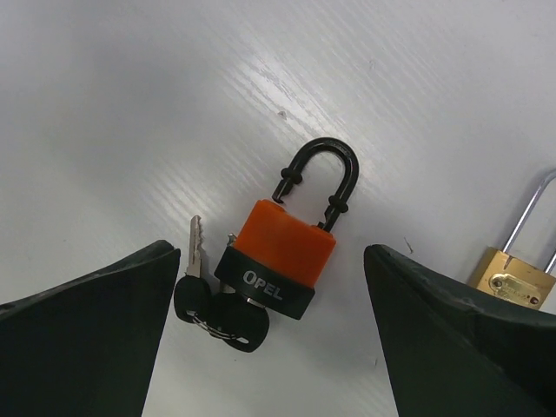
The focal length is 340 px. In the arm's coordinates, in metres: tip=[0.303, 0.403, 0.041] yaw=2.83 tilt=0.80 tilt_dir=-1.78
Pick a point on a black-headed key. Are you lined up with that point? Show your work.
Black-headed key: at (235, 321)
Going straight down, the gripper lands at: (271, 246)
Offset right in the picture ≈ -0.017 m
Offset up in the picture ≈ -0.038 m
Picture right, in the arm's axes = (cos(yaw), sin(yaw)) = (cos(2.83), sin(2.83)) = (-0.952, 0.307)
Picture up, in the arm's axes = (-sin(yaw), cos(yaw)) = (-0.307, -0.952)
Move = offset right * picture right + offset up * picture up = -0.017 * (-0.952, 0.307) + (-0.038) * (-0.307, -0.952) = (0.028, 0.031) m
New position = tip + move = (0.303, 0.403) + (0.028, 0.031) = (0.331, 0.434) m
Distance to move = sqrt(0.028^2 + 0.031^2) = 0.042 m
Lined up (within 0.02 m)? 0.042 >= 0.02, so no
